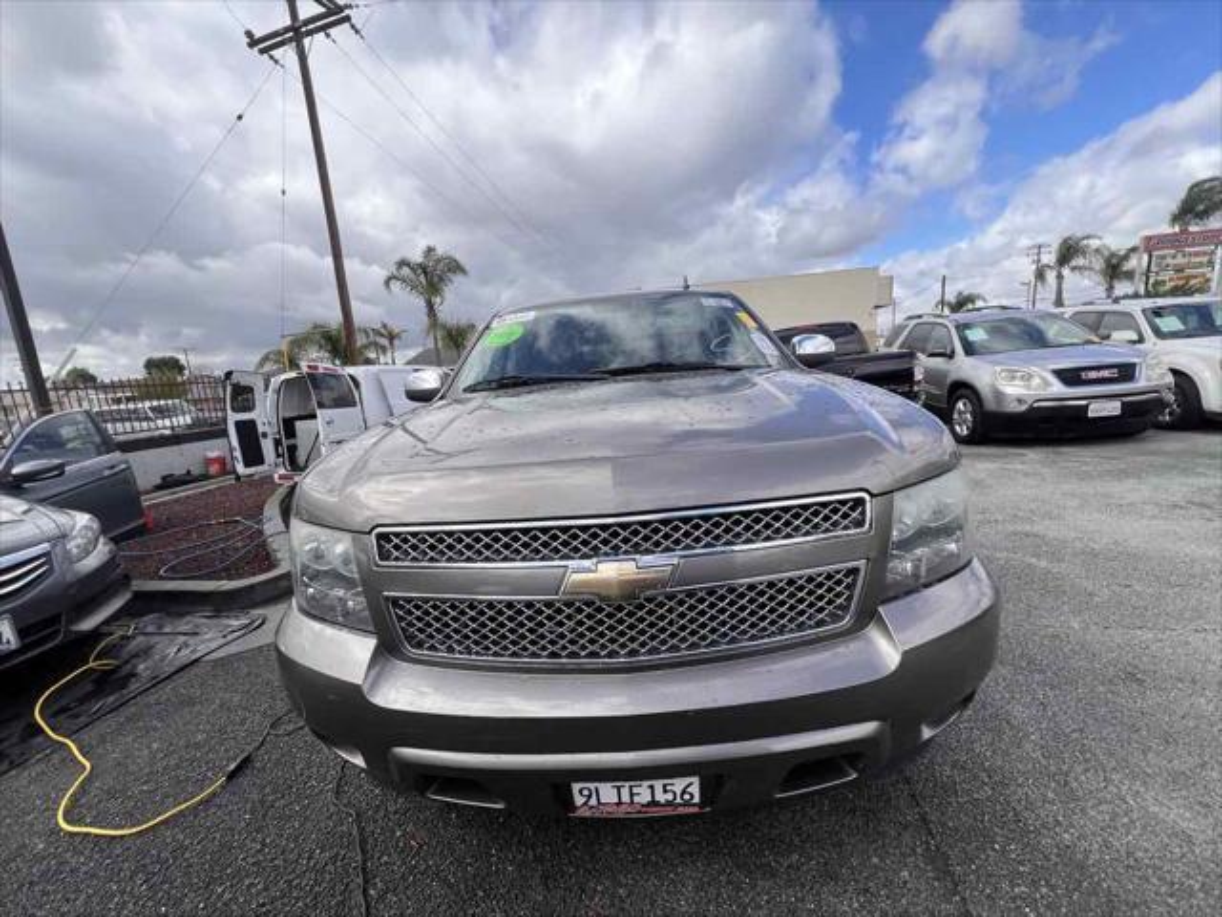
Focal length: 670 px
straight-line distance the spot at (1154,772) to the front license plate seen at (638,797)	1.9 meters
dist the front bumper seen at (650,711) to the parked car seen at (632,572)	0.3 meters
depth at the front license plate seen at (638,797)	1.7 meters
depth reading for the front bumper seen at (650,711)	1.6 meters
